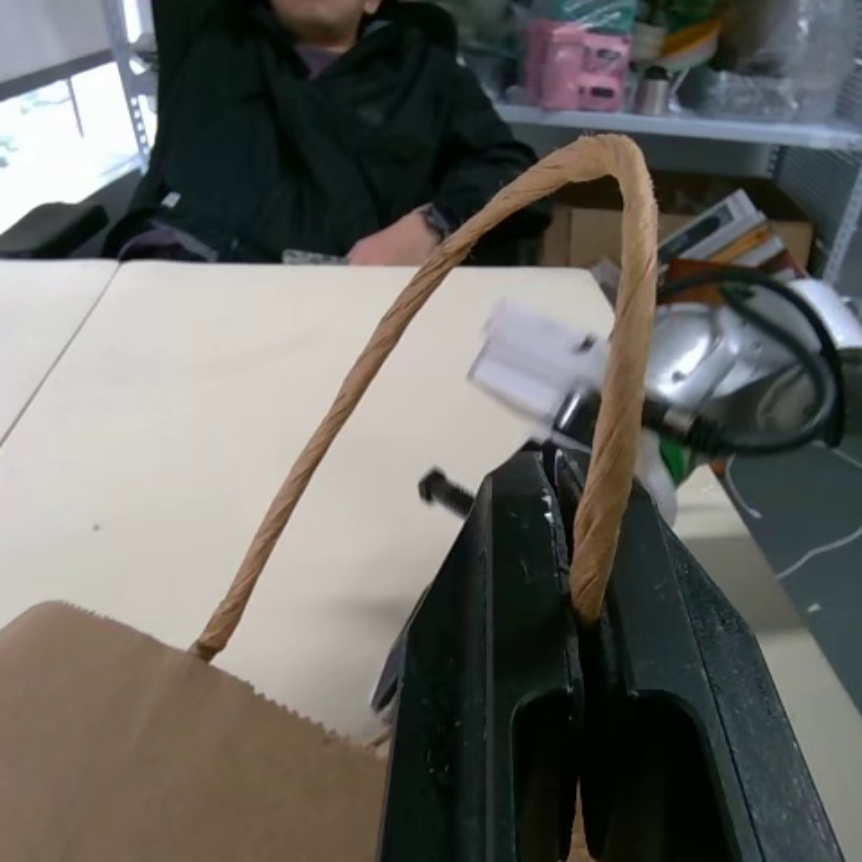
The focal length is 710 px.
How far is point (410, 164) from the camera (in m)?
0.922
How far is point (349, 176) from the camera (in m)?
0.886
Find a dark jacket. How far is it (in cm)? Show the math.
Position in the image: (272, 160)
Edges: (159, 127), (515, 140)
Span in the image = √((515 - 159)² + (140 - 127)²) = 356 px
True span ≈ 48.0 cm
Depth = focal length · true span / span in the image = 710 · 48.0 / 356 = 95.7 cm
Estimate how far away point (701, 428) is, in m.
0.238
